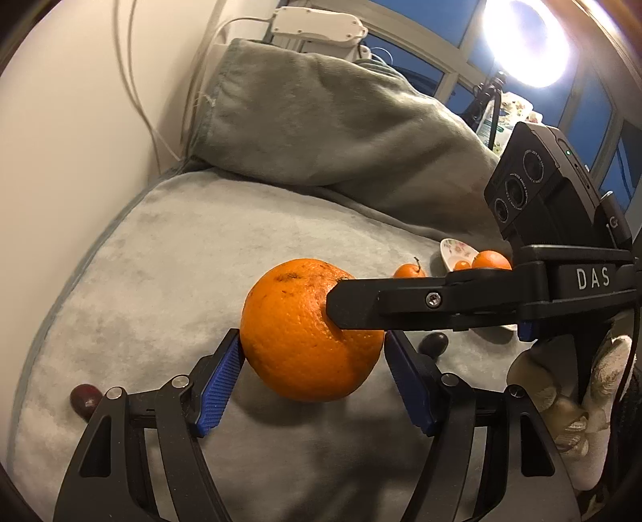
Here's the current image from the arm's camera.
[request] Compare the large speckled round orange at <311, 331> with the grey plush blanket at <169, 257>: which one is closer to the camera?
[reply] The large speckled round orange
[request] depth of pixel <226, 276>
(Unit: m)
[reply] About 0.187m
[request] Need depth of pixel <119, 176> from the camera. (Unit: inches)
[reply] About 6.9in
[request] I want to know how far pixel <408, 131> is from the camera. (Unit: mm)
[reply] About 274mm
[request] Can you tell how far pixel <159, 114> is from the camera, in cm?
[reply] About 20.1cm
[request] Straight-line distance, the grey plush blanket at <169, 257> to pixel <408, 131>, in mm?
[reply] About 313mm
